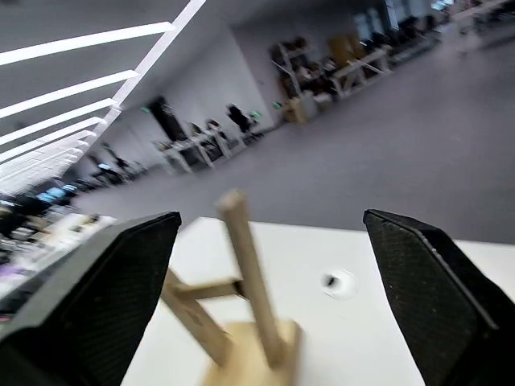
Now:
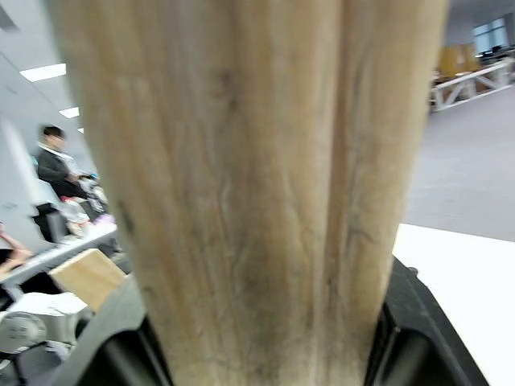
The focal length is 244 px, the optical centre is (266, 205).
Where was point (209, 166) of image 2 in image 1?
out of view
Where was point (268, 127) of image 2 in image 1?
out of view
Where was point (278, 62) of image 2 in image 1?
out of view
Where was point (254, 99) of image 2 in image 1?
out of view
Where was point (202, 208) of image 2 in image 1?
out of view
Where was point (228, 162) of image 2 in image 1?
out of view
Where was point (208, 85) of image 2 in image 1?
out of view
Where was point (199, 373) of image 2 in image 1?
out of view
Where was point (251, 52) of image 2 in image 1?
out of view
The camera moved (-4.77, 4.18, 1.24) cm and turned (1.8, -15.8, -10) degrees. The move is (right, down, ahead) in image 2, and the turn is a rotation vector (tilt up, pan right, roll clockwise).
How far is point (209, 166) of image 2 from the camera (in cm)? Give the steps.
Match in image 1: out of view, so can't triangulate
Depth ≈ 4.5 cm
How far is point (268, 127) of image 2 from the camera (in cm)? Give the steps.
Match in image 1: out of view, so can't triangulate
Depth ≈ 4.2 cm
